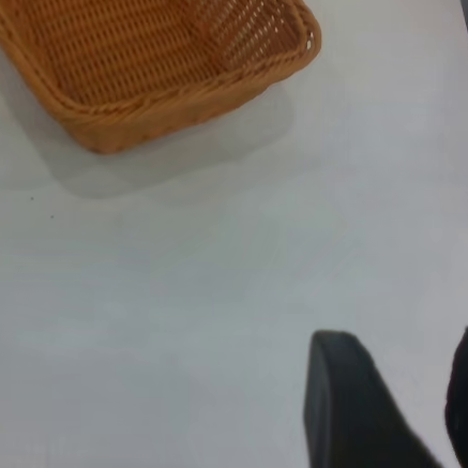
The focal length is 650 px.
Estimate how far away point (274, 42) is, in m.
0.48
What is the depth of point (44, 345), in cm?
41.4
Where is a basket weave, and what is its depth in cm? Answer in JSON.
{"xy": [136, 47], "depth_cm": 52.3}
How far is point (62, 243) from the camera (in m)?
0.45
